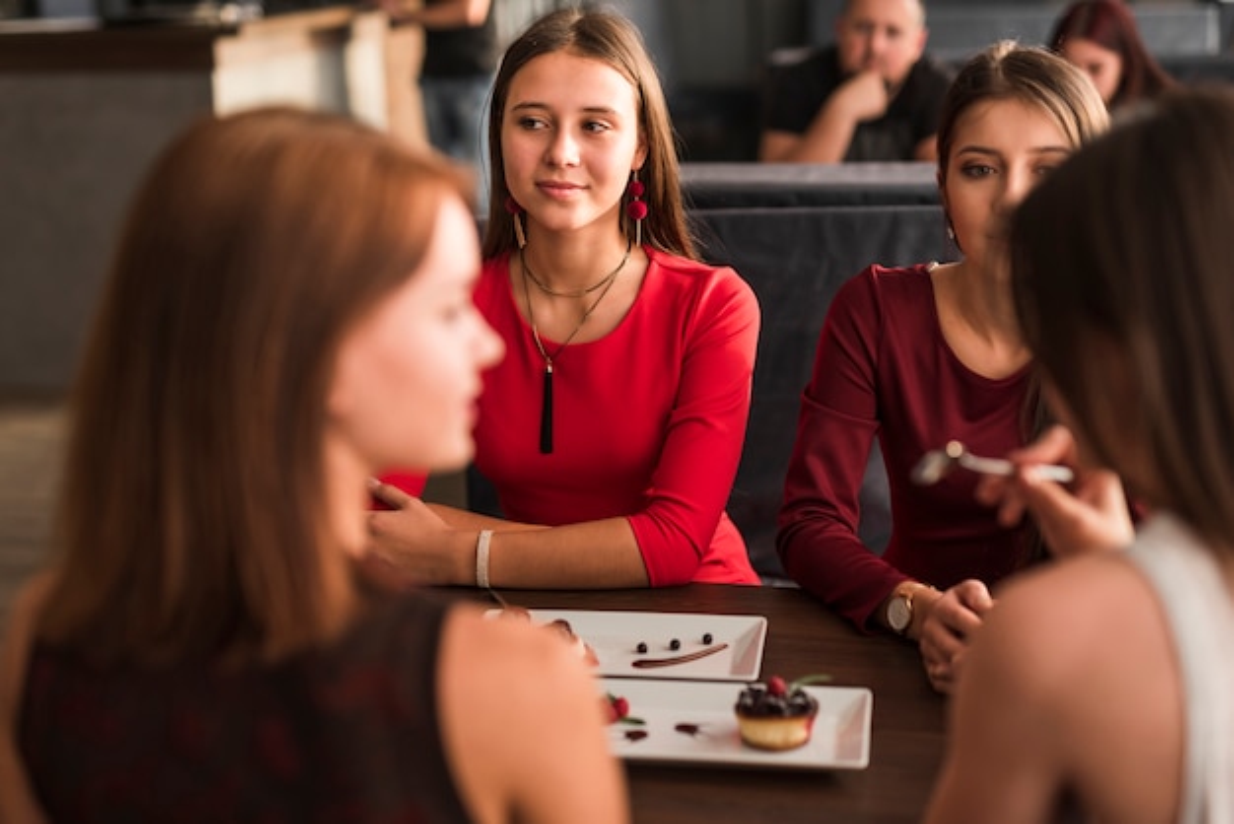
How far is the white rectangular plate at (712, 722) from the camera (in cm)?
145.8
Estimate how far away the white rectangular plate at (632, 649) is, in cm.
169.8
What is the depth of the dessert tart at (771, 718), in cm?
142.3
